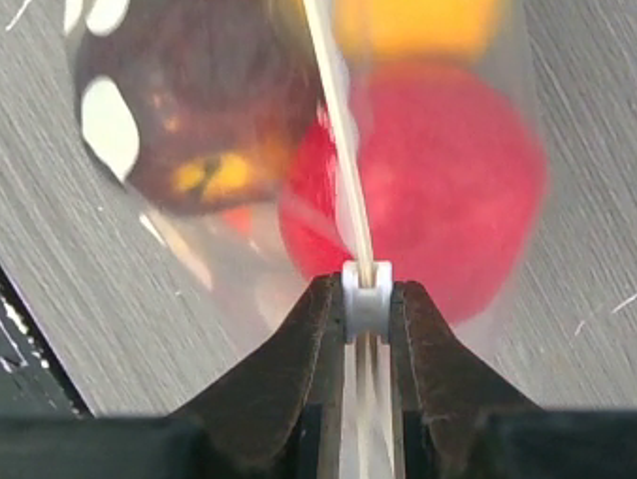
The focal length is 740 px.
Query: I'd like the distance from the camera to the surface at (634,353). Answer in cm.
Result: 37.0 cm.
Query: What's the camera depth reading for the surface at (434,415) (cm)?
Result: 7.9 cm.
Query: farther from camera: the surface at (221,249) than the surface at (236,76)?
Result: Yes.
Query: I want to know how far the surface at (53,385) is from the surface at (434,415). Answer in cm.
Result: 34.6 cm.
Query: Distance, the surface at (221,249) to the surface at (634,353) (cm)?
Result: 21.5 cm.
